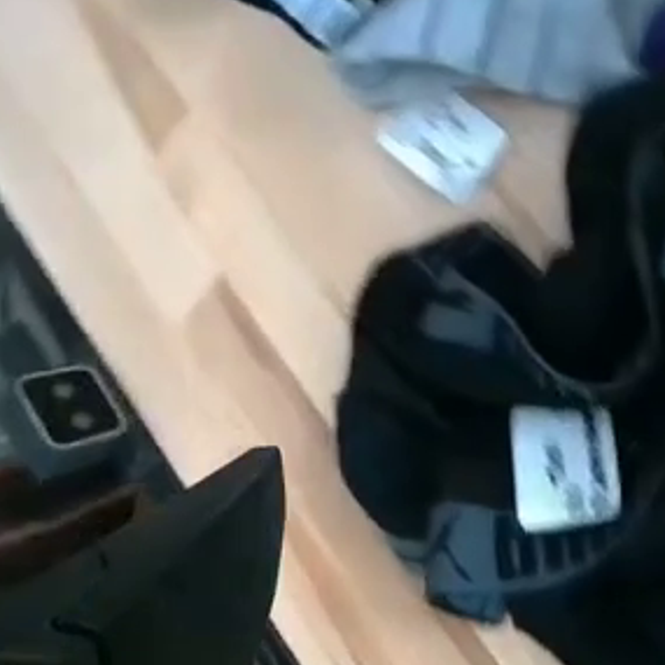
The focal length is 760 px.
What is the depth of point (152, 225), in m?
0.381
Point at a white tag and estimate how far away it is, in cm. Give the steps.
Position in the image: (568, 486)
Edges: (514, 469), (617, 469)
Apparent span = 617 - 514 = 103 px
True span ≈ 3.5 cm
Depth = focal length · true span / apparent span = 760 · 3.5 / 103 = 25.8 cm
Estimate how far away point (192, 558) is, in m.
0.074
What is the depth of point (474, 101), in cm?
30.1
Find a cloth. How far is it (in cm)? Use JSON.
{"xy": [661, 327], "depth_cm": 22.9}
